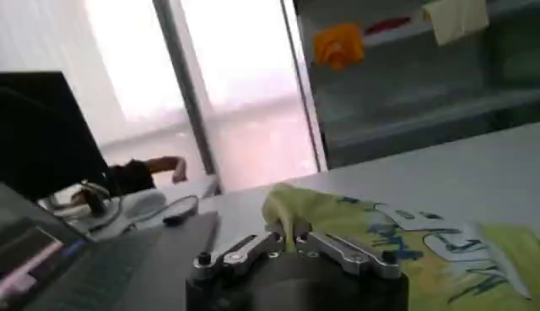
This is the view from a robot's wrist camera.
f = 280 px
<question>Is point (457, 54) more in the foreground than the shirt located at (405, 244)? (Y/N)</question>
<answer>N</answer>
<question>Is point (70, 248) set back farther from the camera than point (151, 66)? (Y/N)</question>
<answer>N</answer>
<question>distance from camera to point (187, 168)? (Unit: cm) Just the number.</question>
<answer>189</answer>
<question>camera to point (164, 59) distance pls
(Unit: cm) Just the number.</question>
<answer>172</answer>
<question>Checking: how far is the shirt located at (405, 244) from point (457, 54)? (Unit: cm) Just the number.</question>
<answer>146</answer>
